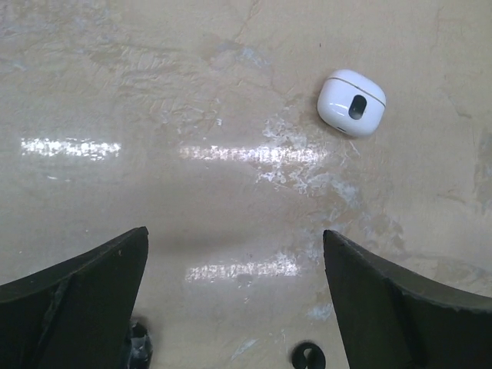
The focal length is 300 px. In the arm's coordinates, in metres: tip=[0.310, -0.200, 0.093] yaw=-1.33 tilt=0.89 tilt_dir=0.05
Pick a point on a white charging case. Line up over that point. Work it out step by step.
White charging case: at (350, 101)
Where the gripper would land: (214, 222)
Gap right in the image ≈ 0.099 m
Gap up in the image ≈ 0.091 m
Image right, in the arm's axes = (cos(yaw), sin(yaw)) = (cos(-1.33), sin(-1.33)) = (0.238, -0.971)
Image up, in the arm's axes = (-sin(yaw), cos(yaw)) = (0.971, 0.238)
Move = gap right * image right + gap up * image up = 0.099 * (0.238, -0.971) + 0.091 * (0.971, 0.238) = (0.112, -0.074) m
Target = tip + move = (0.310, -0.200) + (0.112, -0.074) = (0.422, -0.274) m
Distance to move = sqrt(0.112^2 + (-0.074)^2) = 0.134 m
Lined up already (within 0.02 m)? 0.134 >= 0.02, so no
